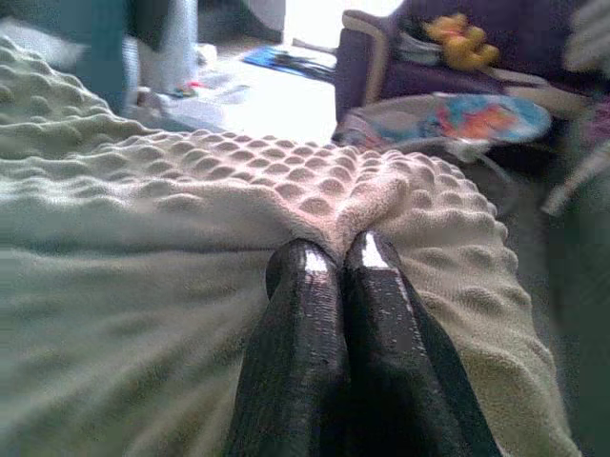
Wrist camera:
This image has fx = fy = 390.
Q1. How far into the scene is the spot at pixel <213, 226>, counting from the camera?
A) 408 millimetres B) 263 millimetres C) 170 millimetres D) 110 millimetres
A1. D)

Q2. depth of the spot at pixel <454, 332>
A) 30 millimetres B) 172 millimetres C) 97 millimetres D) 54 millimetres
A2. C)

Q3. Find the depth of the spot at pixel <101, 291>.
A) 51 millimetres B) 97 millimetres
A3. B)

Q4. Depth-wise, which is further back, the spot at pixel <206, 346> or the spot at pixel <550, 233>?
A) the spot at pixel <550, 233> B) the spot at pixel <206, 346>
A4. A)

Q5. Measure how far the spot at pixel <454, 332> and the spot at pixel <101, 291> are from each other.
A) 144 millimetres B) 55 millimetres C) 89 millimetres
A5. C)

Q6. The spot at pixel <77, 310> is how far from the camera?
A) 93 millimetres B) 43 millimetres C) 19 millimetres D) 9 millimetres
A6. A)

Q7. Depth estimate for the spot at pixel <288, 249>, please.
A) 152 millimetres B) 51 millimetres C) 88 millimetres
A7. C)

